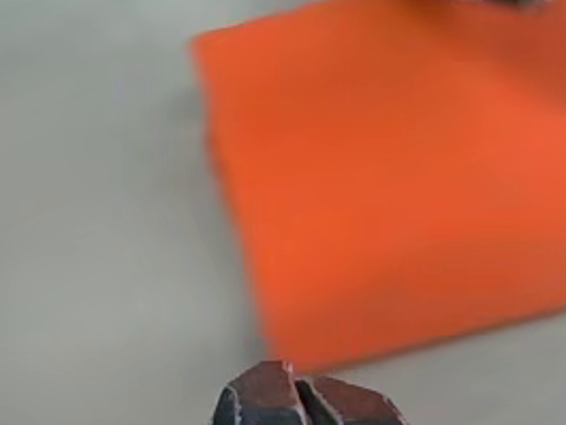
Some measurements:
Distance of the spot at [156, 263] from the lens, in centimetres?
14.6
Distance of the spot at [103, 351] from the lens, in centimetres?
13.7
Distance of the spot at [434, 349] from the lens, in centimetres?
12.5
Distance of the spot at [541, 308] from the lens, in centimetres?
12.9
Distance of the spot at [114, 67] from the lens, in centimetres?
18.2
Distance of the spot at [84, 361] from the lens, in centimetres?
13.6
